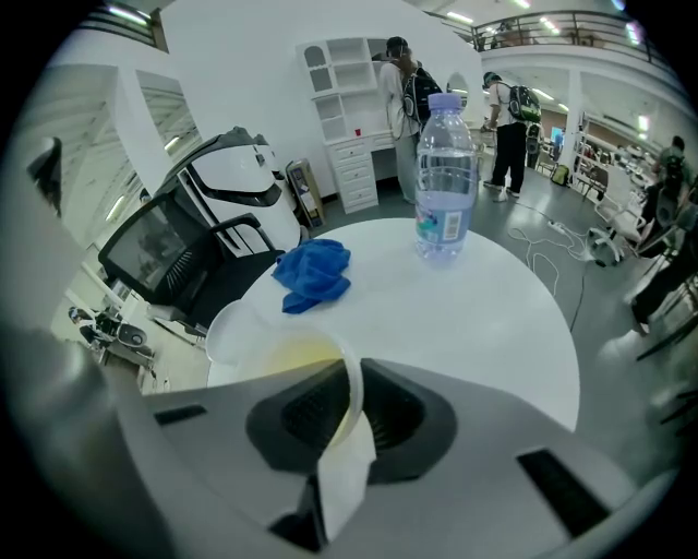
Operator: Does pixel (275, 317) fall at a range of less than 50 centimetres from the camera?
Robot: yes
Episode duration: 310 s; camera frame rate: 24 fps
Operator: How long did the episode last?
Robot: The episode lasted 310 s.
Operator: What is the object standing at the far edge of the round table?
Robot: It is a clear plastic bottle with a light purple cap.
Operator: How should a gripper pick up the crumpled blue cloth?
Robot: Pinch a raised fold of the cloth from above and lift it gently.
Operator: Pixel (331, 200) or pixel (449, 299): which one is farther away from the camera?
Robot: pixel (331, 200)
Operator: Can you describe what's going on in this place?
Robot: A gripper is near a round white table in a large, bright indoor space with a grey floor. Beside the table there is a black mesh chair, and a white desk with drawers and shelves stands against the wall. Several people are around the room, including two with backpacks standing further back.
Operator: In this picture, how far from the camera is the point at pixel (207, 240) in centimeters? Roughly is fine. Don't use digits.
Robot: seventy centimetres
